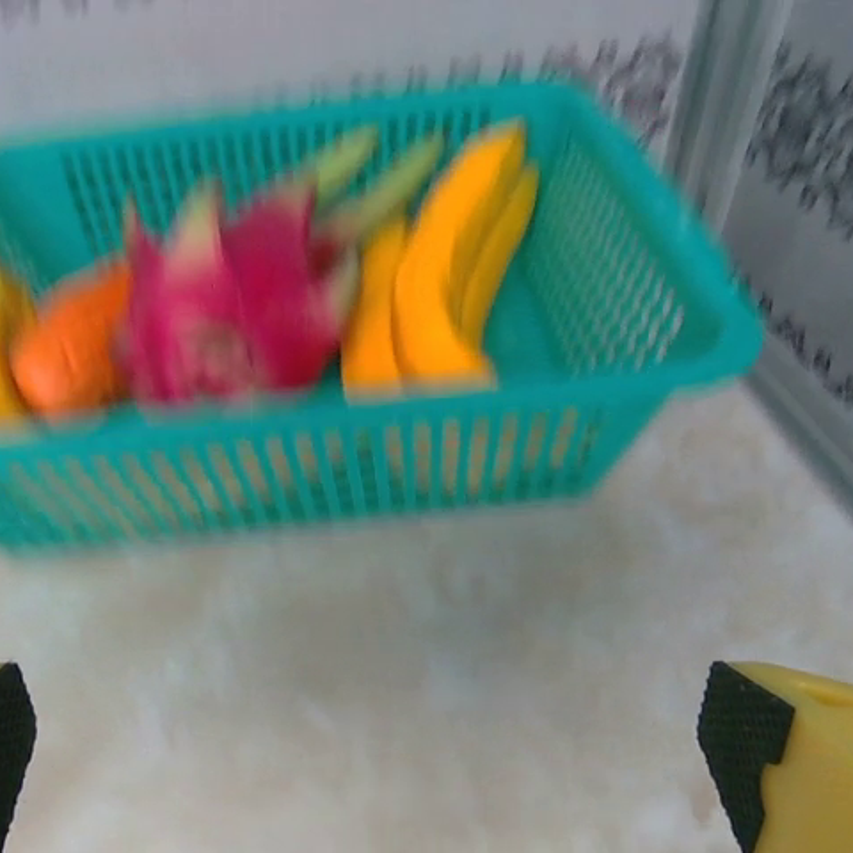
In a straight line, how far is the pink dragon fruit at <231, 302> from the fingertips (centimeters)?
About 22.3 centimetres
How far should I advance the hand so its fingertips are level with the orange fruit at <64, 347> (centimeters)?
About 25.4 centimetres
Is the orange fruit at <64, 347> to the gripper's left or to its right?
Left
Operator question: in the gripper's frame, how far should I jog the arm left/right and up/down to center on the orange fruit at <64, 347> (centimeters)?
14.5 centimetres left / 3.7 centimetres down
